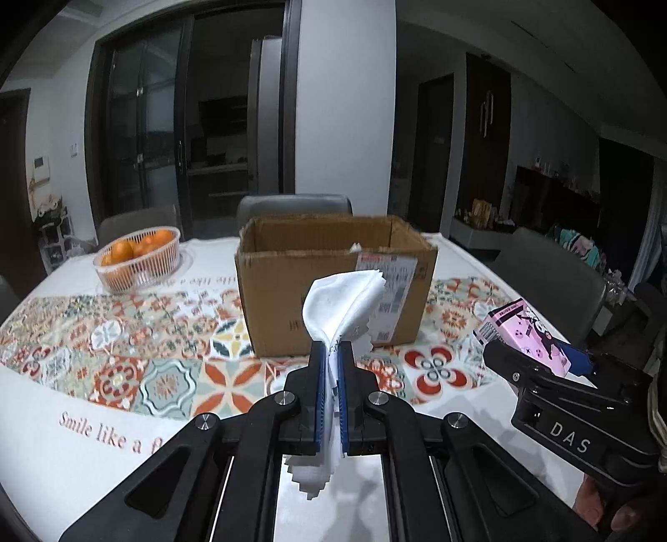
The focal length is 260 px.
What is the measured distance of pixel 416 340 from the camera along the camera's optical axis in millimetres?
373

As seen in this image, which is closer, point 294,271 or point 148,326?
point 294,271

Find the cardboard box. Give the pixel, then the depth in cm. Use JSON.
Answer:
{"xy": [278, 295], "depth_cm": 28.2}

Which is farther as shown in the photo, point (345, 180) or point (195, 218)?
point (195, 218)

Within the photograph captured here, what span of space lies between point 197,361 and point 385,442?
32.9 centimetres

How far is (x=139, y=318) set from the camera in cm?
38.0

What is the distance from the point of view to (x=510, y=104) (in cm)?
180.2

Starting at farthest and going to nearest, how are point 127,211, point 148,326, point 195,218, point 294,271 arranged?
1. point 195,218
2. point 127,211
3. point 148,326
4. point 294,271

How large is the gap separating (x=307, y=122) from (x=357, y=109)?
0.987 feet

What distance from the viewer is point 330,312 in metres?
0.14

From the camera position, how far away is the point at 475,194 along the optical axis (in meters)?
2.36

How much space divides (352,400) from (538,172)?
11.524ft

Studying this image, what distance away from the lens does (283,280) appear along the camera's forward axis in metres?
0.27

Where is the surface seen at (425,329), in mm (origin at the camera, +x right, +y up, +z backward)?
(154, -75, -394)

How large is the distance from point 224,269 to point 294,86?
1.24 m

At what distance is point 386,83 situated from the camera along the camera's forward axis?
3.837 feet

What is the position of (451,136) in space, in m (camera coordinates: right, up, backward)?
(1.351, 1.642, -2.289)

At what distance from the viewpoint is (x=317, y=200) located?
2.527 feet
